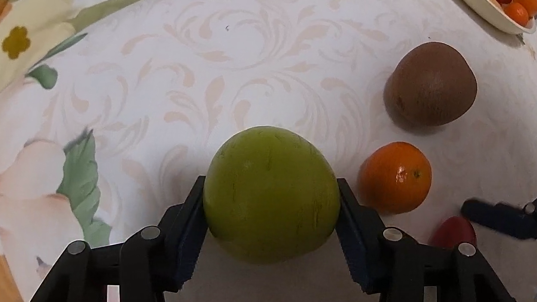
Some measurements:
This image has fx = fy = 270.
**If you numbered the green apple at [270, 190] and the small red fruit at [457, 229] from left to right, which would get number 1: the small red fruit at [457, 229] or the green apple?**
the green apple

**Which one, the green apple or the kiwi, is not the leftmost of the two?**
the kiwi

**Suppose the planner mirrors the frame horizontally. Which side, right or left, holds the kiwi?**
left

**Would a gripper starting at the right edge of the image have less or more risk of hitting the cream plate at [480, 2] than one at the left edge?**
more

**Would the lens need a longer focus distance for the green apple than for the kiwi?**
no

